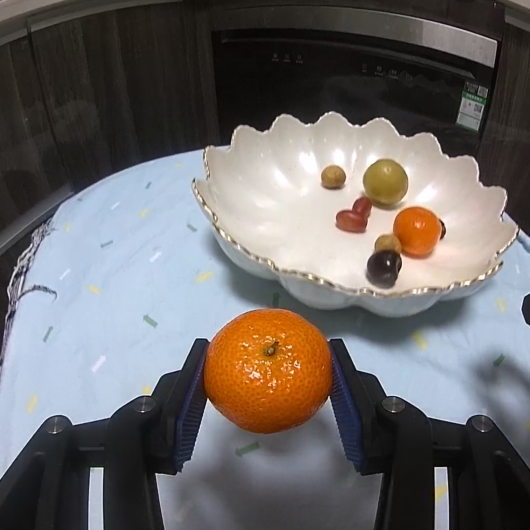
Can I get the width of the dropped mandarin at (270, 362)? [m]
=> around 0.042 metres
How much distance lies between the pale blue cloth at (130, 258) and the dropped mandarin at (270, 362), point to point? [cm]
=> around 22.1 centimetres
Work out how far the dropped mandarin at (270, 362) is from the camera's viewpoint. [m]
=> around 0.091 metres
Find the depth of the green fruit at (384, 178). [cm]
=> around 28.0 centimetres
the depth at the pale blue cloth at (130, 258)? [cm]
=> around 26.7 centimetres
